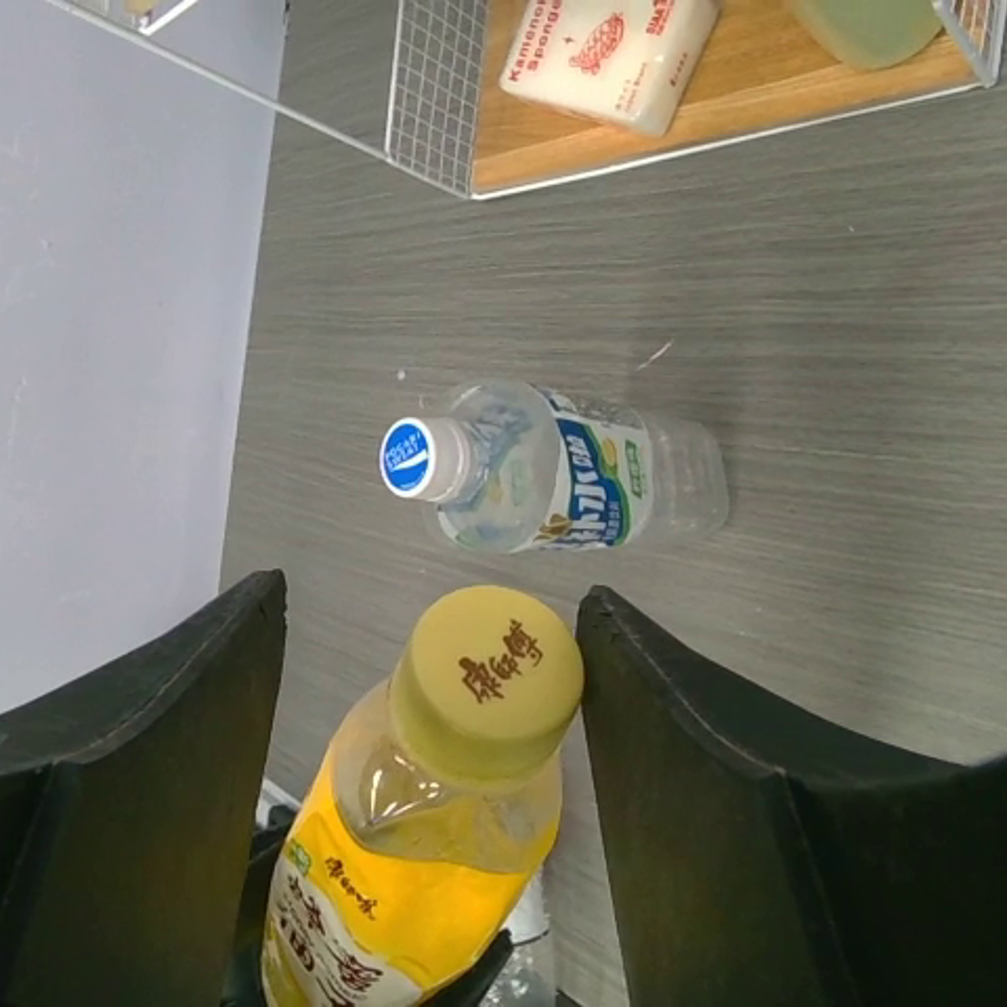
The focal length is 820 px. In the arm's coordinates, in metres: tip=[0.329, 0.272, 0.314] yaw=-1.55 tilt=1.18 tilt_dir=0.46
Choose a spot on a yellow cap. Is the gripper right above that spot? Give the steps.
Yellow cap: at (487, 680)
Where the gripper would land: (927, 600)
Offset right in the image ≈ 0.021 m, after correcting for the viewing angle (in raw pixels, the point is left of the landing spot)
Offset up in the image ≈ -0.012 m
Image right, in the arm's axes = (cos(yaw), sin(yaw)) = (cos(-1.55), sin(-1.55)) = (0.021, -1.000)
Image up, in the arm's axes = (-sin(yaw), cos(yaw)) = (1.000, 0.021)
Move = offset right * image right + offset up * image up = 0.021 * (0.021, -1.000) + (-0.012) * (1.000, 0.021) = (-0.012, -0.021) m
Goal = tip + move = (0.329, 0.272) + (-0.012, -0.021) = (0.317, 0.251) m
Distance to move = sqrt((-0.012)^2 + (-0.021)^2) = 0.024 m
Lined up (within 0.02 m)? 0.024 >= 0.02, so no
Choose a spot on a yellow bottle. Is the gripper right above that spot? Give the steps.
Yellow bottle: at (426, 823)
Where the gripper would land: (927, 600)
Offset right in the image ≈ -0.002 m
Offset up in the image ≈ -0.040 m
Image right, in the arm's axes = (cos(yaw), sin(yaw)) = (cos(-1.55), sin(-1.55)) = (0.021, -1.000)
Image up, in the arm's axes = (-sin(yaw), cos(yaw)) = (1.000, 0.021)
Move = offset right * image right + offset up * image up = -0.002 * (0.021, -1.000) + (-0.040) * (1.000, 0.021) = (-0.040, 0.001) m
Goal = tip + move = (0.329, 0.272) + (-0.040, 0.001) = (0.289, 0.273) m
Distance to move = sqrt((-0.040)^2 + 0.001^2) = 0.040 m
Lined up (within 0.02 m)? 0.040 >= 0.02, so no
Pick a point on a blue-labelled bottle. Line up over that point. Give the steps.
Blue-labelled bottle: at (525, 466)
Where the gripper would land: (927, 600)
Offset right in the image ≈ -0.089 m
Offset up in the image ≈ 0.050 m
Image right, in the arm's axes = (cos(yaw), sin(yaw)) = (cos(-1.55), sin(-1.55)) = (0.021, -1.000)
Image up, in the arm's axes = (-sin(yaw), cos(yaw)) = (1.000, 0.021)
Move = offset right * image right + offset up * image up = -0.089 * (0.021, -1.000) + 0.050 * (1.000, 0.021) = (0.048, 0.090) m
Goal = tip + move = (0.329, 0.272) + (0.048, 0.090) = (0.377, 0.362) m
Distance to move = sqrt(0.048^2 + 0.090^2) = 0.102 m
Already lined up (within 0.02 m)? 0.102 >= 0.02, so no
